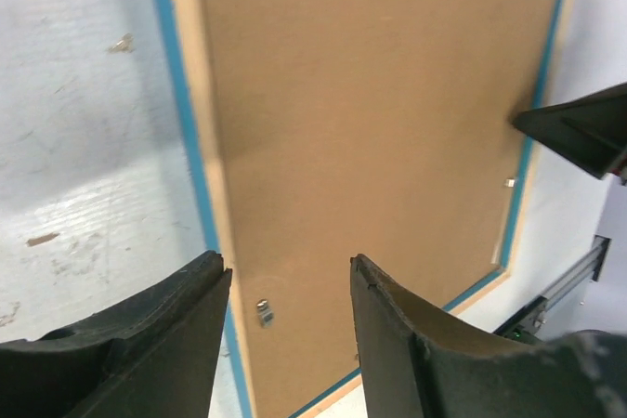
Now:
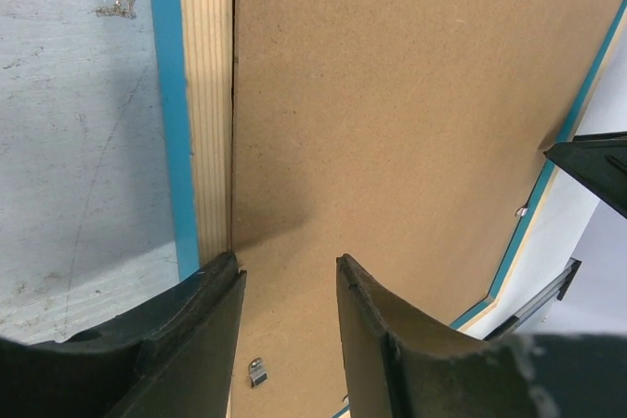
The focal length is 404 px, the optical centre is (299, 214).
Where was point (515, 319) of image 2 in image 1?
[543, 299]
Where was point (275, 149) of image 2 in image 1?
[241, 130]
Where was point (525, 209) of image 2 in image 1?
[512, 180]
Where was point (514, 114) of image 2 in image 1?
[464, 91]
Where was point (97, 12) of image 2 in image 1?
[108, 50]
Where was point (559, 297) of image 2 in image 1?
[594, 278]
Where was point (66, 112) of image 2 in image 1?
[95, 118]
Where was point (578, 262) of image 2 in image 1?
[606, 240]
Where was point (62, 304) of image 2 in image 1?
[104, 258]
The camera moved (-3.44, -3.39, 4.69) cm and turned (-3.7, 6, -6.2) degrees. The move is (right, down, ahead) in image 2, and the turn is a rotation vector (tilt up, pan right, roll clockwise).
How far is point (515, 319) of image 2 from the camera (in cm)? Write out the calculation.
In image 1: (543, 299)
Lens distortion: small
With the camera's turn undone = (543, 299) rotated by (3.7, -6, 6.2) degrees = (478, 290)
Disparity in x = 478 - 515 = -37 px
Pixels from centre = 478 - 299 = 179 px
Depth = (focal length * move right - pixels from centre * move ahead) / disparity = (404 * (-3.44) - 179 * 4.69) / (-37) = (-1389.76 - 839.51) / (-37) = -2229.27 / (-37) = 60.3 cm
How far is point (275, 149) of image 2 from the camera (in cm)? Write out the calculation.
In image 1: (241, 130)
Lens distortion: small
With the camera's turn undone = (241, 130) rotated by (3.7, -6, 6.2) degrees = (207, 92)
Disparity in x = 207 - 275 = -68 px
Pixels from centre = 207 - 299 = -92 px
Depth = (focal length * move right - pixels from centre * move ahead) / disparity = (404 * (-3.44) - (-92) * 4.69) / (-68) = (-1389.76 - (-431.48)) / (-68) = -958.28 / (-68) = 14.1 cm
